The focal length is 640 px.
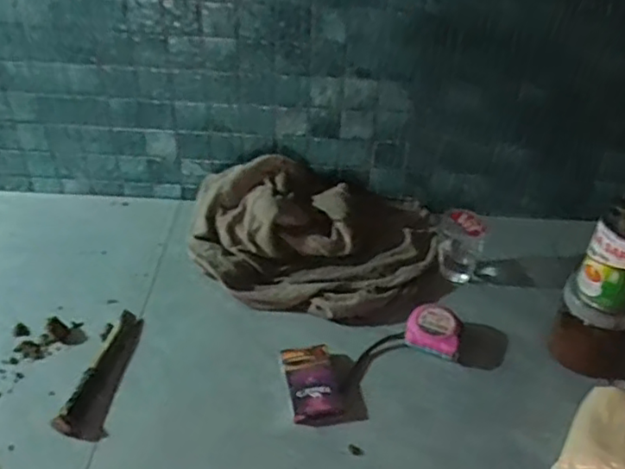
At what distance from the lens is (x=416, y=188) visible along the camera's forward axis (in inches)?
40.90

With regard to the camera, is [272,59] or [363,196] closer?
[272,59]

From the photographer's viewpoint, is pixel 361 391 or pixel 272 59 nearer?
pixel 361 391

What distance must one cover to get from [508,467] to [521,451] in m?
0.029

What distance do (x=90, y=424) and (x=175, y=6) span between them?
54.9 centimetres

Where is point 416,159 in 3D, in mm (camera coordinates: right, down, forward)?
(163, -117, 1007)

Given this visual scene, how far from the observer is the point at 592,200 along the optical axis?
111.4cm

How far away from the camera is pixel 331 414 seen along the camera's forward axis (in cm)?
73.4

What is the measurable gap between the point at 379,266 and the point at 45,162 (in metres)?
0.570

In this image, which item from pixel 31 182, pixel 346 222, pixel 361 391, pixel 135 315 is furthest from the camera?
pixel 31 182

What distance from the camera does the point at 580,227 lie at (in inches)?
41.45

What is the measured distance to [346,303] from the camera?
861 millimetres

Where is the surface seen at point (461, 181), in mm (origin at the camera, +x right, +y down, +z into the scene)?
(242, -86, 1048)

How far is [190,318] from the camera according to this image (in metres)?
0.856

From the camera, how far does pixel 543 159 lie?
1095 mm

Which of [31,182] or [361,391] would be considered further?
[31,182]

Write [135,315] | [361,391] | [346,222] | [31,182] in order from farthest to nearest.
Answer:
[31,182], [346,222], [135,315], [361,391]

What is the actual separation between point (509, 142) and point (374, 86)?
0.233 metres

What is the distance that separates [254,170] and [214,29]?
0.678ft

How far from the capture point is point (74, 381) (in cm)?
76.4

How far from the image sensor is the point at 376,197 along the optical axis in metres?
1.011

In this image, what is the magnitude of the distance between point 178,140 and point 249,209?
17.8 centimetres

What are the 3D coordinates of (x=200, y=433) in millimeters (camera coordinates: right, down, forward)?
(-126, 224, 726)
